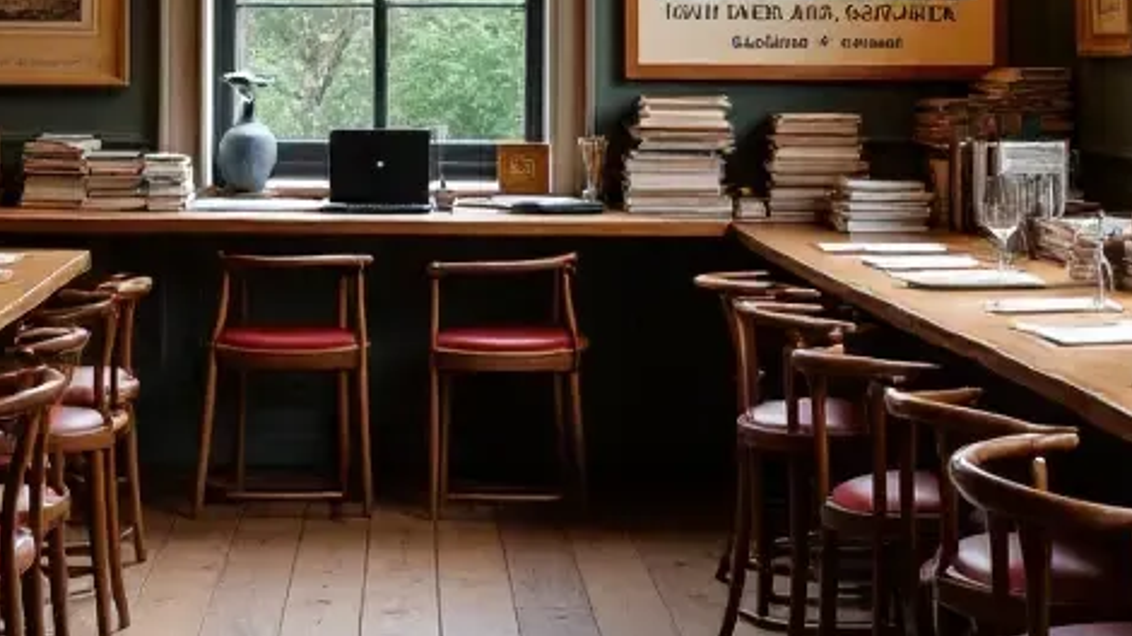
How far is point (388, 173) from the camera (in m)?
6.988
